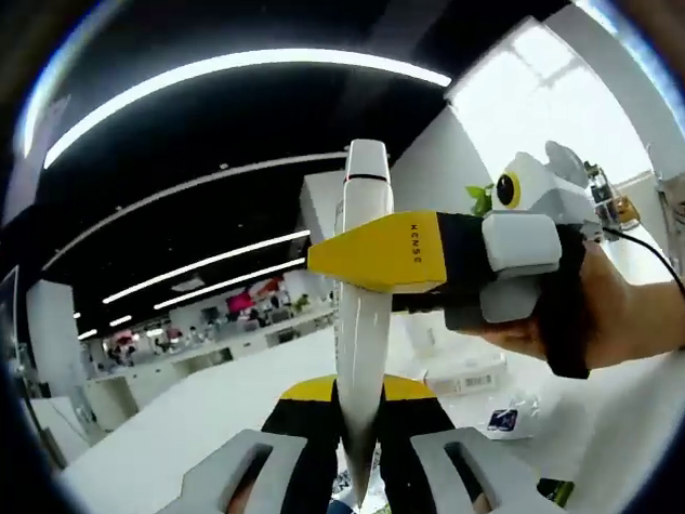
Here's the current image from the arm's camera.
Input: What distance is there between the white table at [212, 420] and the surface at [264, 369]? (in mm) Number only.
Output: 314
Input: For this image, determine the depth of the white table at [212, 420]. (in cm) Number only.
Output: 27.2
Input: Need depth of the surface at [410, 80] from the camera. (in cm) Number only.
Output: 186.7
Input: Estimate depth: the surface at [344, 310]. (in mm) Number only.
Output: 81
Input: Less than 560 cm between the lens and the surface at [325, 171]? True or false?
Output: true
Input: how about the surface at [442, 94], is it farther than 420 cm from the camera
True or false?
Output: false
